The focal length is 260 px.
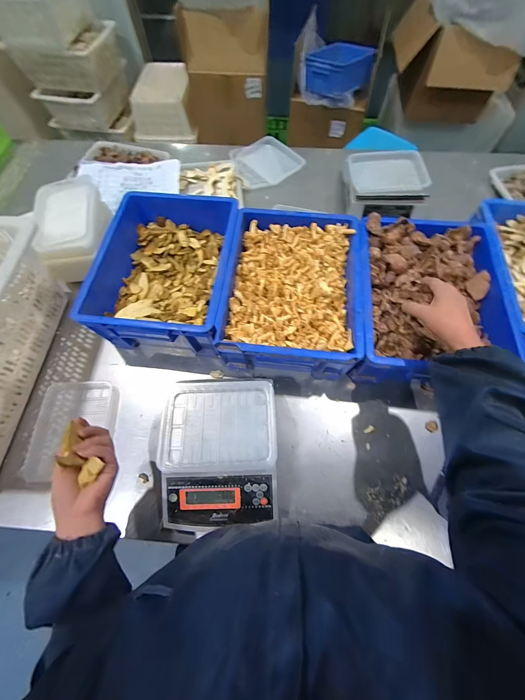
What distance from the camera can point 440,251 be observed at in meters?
0.55

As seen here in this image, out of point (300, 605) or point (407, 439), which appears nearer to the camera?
point (300, 605)

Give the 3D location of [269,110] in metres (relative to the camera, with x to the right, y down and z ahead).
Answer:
(0.052, -1.733, 1.897)

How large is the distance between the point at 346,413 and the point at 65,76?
2.05m

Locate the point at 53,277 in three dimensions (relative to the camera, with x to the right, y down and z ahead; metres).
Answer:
(-0.472, -0.163, 0.591)

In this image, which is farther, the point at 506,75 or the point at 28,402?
the point at 506,75

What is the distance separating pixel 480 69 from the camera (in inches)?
58.19

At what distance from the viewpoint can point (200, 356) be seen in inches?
23.28

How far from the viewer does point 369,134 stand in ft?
4.02

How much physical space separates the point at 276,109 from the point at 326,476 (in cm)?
245.0

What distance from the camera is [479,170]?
0.81 meters

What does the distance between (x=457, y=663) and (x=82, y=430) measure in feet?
1.41

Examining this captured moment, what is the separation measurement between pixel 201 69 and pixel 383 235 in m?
1.51

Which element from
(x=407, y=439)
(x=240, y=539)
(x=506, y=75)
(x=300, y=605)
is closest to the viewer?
(x=300, y=605)

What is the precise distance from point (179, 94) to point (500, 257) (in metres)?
1.85

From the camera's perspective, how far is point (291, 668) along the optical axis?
16.4 cm

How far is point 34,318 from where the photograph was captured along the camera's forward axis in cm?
54.2

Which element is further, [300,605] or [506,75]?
[506,75]

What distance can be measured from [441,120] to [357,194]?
173.9 centimetres

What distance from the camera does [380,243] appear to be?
558 millimetres

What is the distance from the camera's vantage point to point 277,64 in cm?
170.5

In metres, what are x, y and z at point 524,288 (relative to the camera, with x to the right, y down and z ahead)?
(0.564, -0.132, 0.564)

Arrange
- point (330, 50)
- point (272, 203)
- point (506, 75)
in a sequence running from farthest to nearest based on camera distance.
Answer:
point (506, 75) > point (330, 50) > point (272, 203)
